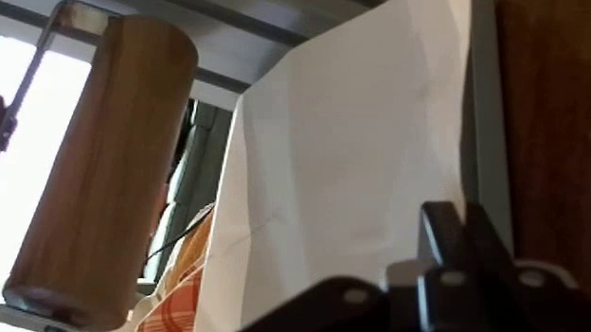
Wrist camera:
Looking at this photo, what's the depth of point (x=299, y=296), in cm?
12.1
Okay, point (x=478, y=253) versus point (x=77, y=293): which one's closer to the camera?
point (x=478, y=253)
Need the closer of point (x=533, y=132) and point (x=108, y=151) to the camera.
point (x=108, y=151)
